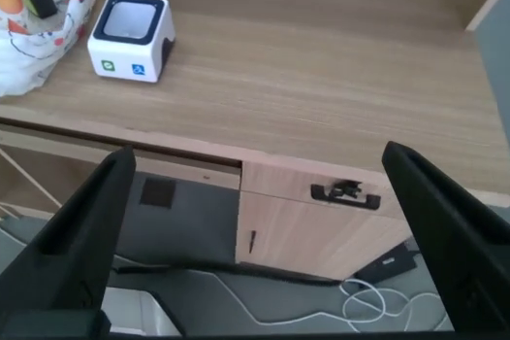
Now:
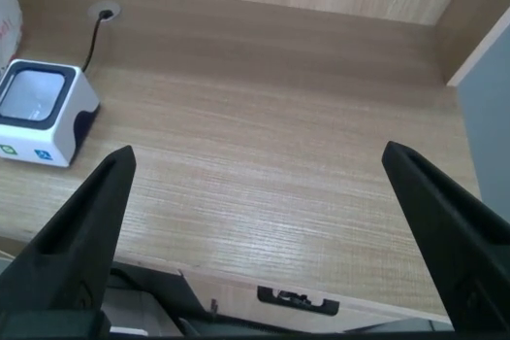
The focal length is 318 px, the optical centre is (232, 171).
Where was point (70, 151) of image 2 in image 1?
[158, 69]
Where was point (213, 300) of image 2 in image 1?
[253, 233]
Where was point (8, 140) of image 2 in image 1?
[110, 56]
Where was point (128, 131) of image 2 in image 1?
[201, 58]
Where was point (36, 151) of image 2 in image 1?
[133, 65]
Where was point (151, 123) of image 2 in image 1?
[220, 53]
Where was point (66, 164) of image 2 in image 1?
[155, 80]
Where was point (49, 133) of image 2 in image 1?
[148, 47]
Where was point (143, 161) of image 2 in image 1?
[215, 81]
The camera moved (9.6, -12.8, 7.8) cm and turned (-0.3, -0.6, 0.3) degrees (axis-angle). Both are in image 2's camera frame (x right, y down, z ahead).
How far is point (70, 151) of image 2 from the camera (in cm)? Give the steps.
Same point in image 1: (158, 69)
Lens distortion: small
Corrected for the turn = (158, 69) rotated by (0.3, 0.6, -0.3) degrees = (161, 68)
Shift in x = 161 - 70 = 91 px
Pixels from centre = 161 - 232 = -71 px
Depth = (focal length * move right - pixels from centre * move ahead) / shift = (318 * 9.6 - (-71) * 7.8) / 91 = (3052.8 - (-553.8)) / 91 = 3606.6 / 91 = 39.6 cm
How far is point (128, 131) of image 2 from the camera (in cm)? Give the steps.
Same point in image 1: (201, 58)
Lens distortion: small
Corrected for the turn = (201, 58) rotated by (0.3, 0.6, -0.3) degrees = (204, 56)
Shift in x = 204 - 128 = 76 px
Pixels from centre = 204 - 232 = -28 px
Depth = (focal length * move right - pixels from centre * move ahead) / shift = (318 * 9.6 - (-28) * 7.8) / 76 = (3052.8 - (-218.4)) / 76 = 3271.2 / 76 = 43.0 cm
